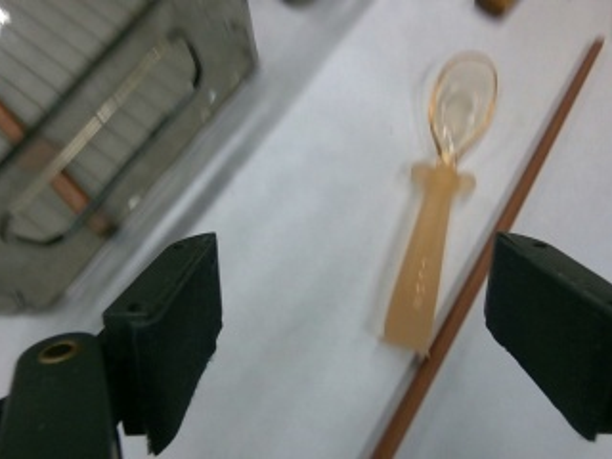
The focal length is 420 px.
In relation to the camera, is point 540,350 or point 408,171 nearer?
point 540,350

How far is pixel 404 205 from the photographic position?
0.597 ft

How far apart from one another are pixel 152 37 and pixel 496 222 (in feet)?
0.49

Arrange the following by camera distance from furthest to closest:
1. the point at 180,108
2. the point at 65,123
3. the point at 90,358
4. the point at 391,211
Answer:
the point at 391,211
the point at 180,108
the point at 65,123
the point at 90,358

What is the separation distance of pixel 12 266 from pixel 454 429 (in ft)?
0.56

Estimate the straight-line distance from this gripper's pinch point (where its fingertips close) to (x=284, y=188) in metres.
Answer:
0.08

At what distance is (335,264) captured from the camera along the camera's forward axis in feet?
0.58

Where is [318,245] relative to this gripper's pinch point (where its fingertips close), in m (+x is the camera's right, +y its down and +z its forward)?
(-0.008, -0.001, 0.066)

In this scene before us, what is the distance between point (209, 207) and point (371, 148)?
7.7 cm

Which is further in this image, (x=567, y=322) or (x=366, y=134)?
(x=366, y=134)

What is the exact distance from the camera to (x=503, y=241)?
0.296ft

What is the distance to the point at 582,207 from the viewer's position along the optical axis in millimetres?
180

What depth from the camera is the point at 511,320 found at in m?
0.09

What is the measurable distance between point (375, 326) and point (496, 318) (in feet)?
0.27

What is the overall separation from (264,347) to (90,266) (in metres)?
0.08

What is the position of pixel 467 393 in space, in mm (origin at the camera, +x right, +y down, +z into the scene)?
(66, 67, 166)

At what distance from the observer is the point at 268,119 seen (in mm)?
191

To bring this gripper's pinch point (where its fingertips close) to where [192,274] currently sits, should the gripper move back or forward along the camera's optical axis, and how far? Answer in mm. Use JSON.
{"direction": "back", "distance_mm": 31}

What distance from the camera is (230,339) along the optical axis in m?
0.17

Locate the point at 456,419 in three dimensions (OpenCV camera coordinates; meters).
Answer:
(0.060, 0.077, 0.164)

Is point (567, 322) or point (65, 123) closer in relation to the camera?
point (567, 322)

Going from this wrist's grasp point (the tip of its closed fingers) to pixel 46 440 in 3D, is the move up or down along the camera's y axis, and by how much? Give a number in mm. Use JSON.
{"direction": "down", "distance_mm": 17}

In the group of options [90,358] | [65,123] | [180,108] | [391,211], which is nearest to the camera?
[90,358]

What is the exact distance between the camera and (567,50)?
19.6cm

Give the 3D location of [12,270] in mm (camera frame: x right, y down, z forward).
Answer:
(-93, 13, 135)

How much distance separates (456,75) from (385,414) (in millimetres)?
155

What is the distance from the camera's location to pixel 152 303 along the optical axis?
6.9cm
